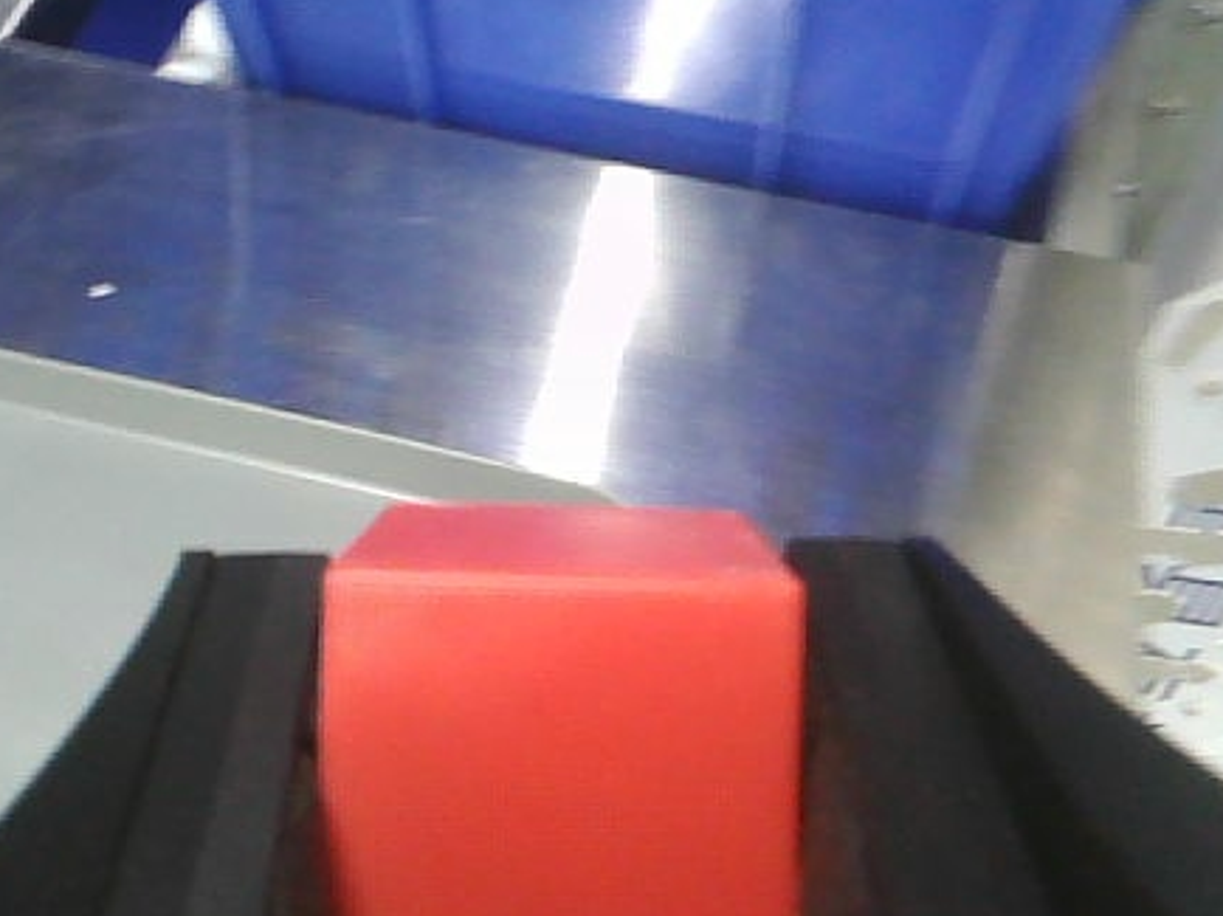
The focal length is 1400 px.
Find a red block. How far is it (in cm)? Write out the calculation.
Location: (559, 731)
Edges: (322, 746), (798, 746)
Size in pixels = 798 - 322 = 476 px
True size ≈ 3.2 cm
Distance = focal length × true size / size in pixels = 1400 × 3.2 / 476 = 9.4 cm
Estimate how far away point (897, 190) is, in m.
0.507
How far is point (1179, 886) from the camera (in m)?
0.069
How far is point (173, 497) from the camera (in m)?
0.418
